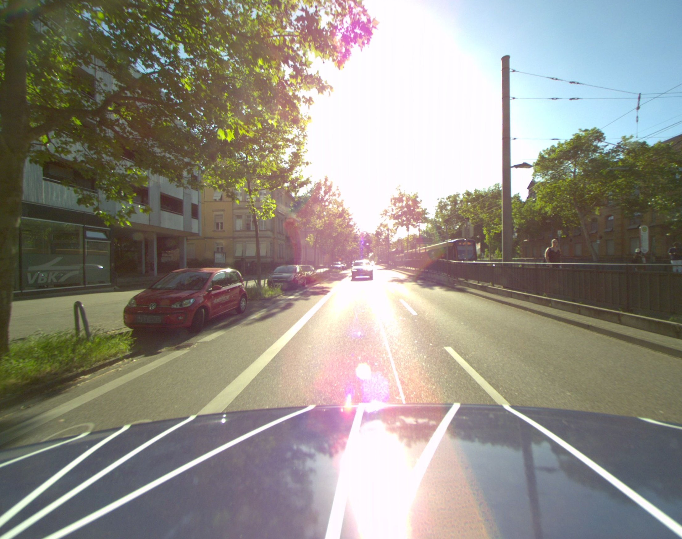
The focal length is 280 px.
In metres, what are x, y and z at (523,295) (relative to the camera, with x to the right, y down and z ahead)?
(5.86, 0.84, 8.56)

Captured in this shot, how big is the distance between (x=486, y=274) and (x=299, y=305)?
7732mm

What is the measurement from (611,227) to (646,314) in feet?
180

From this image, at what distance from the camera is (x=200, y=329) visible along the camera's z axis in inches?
272

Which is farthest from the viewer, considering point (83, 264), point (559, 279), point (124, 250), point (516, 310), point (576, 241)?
point (576, 241)

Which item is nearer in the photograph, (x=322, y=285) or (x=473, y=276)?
(x=473, y=276)

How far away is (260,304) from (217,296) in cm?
419

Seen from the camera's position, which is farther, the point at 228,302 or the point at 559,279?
the point at 228,302

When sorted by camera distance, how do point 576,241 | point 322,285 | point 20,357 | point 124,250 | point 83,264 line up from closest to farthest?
point 20,357
point 83,264
point 322,285
point 124,250
point 576,241

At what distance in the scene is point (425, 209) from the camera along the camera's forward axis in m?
36.6

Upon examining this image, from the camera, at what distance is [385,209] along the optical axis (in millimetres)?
37787

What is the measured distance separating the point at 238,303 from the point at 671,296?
9.90 metres

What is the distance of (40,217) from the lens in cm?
1298

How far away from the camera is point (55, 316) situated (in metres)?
9.55

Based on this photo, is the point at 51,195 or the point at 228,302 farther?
the point at 51,195

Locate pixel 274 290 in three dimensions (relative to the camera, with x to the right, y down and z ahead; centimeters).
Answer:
(-330, 104, 1449)

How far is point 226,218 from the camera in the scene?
135 ft

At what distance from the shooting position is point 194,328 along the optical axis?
6786mm

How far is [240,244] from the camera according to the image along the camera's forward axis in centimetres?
4141

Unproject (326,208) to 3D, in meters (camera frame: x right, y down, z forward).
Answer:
(-1.46, -6.59, 30.58)

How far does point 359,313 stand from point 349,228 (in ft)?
120

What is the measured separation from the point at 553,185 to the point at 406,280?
27.8 meters

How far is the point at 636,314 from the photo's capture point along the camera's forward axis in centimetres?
476
